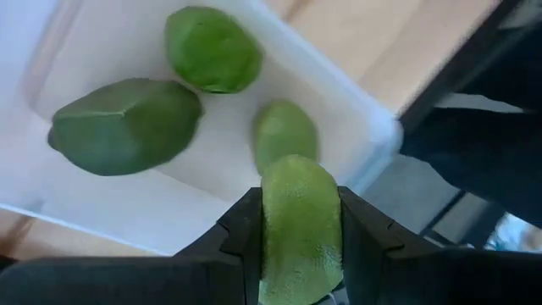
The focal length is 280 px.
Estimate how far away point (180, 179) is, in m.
0.20
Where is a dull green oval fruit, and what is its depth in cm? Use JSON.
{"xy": [215, 56], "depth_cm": 14.0}
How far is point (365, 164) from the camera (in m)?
0.25
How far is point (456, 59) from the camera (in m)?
0.23
